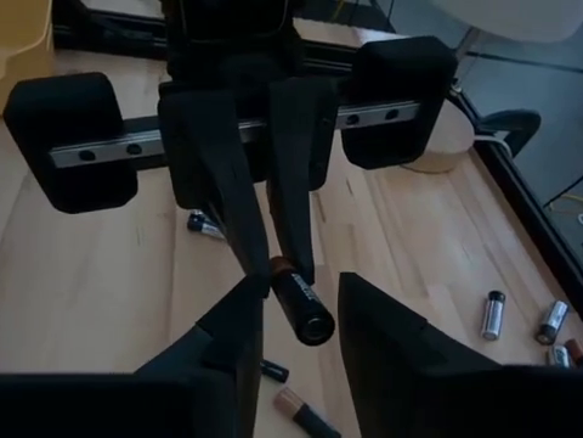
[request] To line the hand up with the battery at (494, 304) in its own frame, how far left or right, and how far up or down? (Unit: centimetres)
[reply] 20.7 centimetres right; 14.0 centimetres down
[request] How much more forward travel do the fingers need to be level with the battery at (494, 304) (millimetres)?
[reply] 210 millimetres
